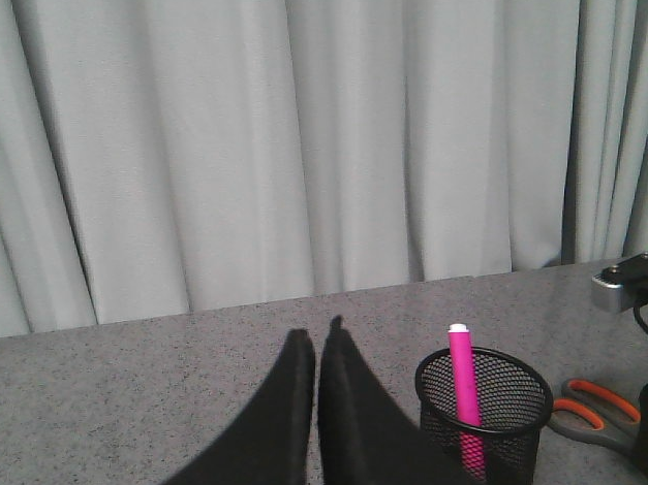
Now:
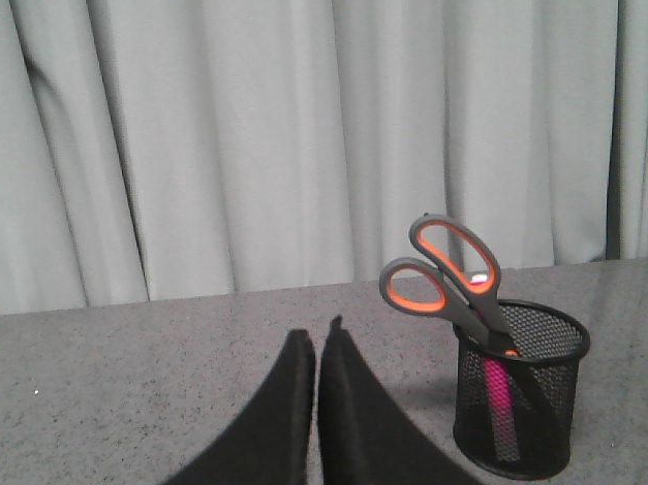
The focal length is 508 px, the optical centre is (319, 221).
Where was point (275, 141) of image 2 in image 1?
[229, 155]
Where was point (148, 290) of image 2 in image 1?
[96, 313]
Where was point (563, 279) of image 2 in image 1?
[520, 288]
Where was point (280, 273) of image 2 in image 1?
[238, 289]
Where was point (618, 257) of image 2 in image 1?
[572, 259]
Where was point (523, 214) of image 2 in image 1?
[483, 223]
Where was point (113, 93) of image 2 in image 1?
[47, 107]
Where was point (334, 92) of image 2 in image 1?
[291, 105]
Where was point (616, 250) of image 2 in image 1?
[571, 252]
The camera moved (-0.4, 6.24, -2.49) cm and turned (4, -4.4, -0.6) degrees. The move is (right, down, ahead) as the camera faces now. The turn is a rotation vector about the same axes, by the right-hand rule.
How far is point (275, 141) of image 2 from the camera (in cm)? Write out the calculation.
Match in image 1: (229, 155)
Lens distortion: small
With the camera's turn undone = (229, 155) rotated by (-4, 4.4, 0.6) degrees = (270, 191)
Parallax in y = 191 − 141 = 50 px
Pixels from centre = 191 − 221 = -30 px
Depth = (focal length × move down − pixels from centre × move ahead) ÷ parallax = (508 × 6.24 − (-30) × (-2.49)) ÷ 50 = (3169.92 − 74.7) ÷ 50 = 3095.22 ÷ 50 = 61.9 cm
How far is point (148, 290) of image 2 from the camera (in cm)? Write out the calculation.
Match in image 1: (96, 313)
Lens distortion: small
With the camera's turn undone = (96, 313) rotated by (-4, 4.4, 0.6) degrees = (137, 345)
Parallax in y = 345 − 290 = 55 px
Pixels from centre = 345 − 221 = 124 px
Depth = (focal length × move down − pixels from centre × move ahead) ÷ parallax = (508 × 6.24 − 124 × (-2.49)) ÷ 55 = (3169.92 − (-308.76)) ÷ 55 = 3478.68 ÷ 55 = 63.2 cm
